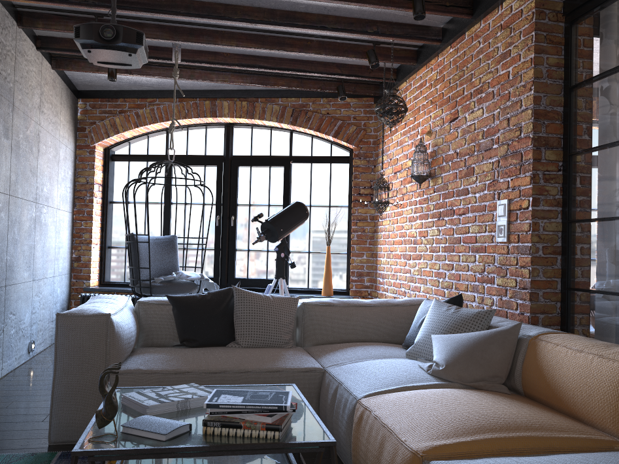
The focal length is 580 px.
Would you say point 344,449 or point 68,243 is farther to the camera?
point 68,243

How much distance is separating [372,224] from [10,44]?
12.0 ft

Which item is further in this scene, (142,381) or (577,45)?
(577,45)

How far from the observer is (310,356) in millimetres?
3395

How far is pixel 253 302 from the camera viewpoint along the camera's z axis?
354cm

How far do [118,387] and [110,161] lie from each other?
4.88 m

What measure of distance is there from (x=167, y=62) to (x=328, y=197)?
129 feet

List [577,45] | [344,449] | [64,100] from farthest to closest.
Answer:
[64,100] → [577,45] → [344,449]

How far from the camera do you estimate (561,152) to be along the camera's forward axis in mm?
3280

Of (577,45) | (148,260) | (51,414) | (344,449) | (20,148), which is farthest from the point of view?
(148,260)

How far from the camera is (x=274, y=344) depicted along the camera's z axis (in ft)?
11.5

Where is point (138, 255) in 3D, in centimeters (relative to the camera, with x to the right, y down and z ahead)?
(-138, 19, 470)

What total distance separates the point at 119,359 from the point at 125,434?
1.29 m

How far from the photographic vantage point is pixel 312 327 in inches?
150

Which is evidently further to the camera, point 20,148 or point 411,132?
point 411,132

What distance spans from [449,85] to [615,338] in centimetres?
229

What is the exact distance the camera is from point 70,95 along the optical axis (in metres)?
6.19

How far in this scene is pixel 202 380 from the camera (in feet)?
9.74

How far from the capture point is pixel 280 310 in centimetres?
361

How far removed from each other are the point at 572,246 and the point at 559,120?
72cm

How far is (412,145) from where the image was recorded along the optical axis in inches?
201

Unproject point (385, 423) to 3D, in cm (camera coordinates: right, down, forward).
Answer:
(28, 70, 212)

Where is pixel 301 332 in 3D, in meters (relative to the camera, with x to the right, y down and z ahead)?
(-0.06, 0.67, 3.86)
